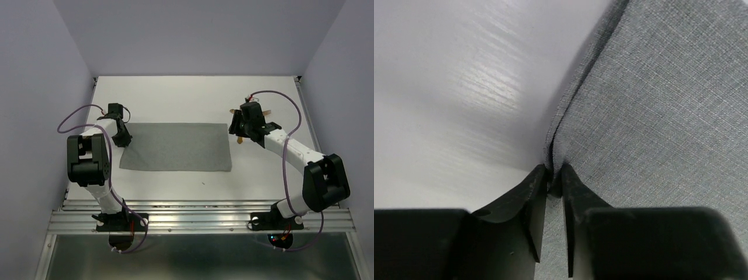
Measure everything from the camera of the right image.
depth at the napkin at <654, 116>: 13.3 cm
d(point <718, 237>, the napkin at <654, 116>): 10.9 cm
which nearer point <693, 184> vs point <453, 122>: point <453, 122>
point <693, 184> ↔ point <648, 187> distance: 3.1 cm
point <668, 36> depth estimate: 11.3 cm
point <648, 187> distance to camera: 15.6 cm
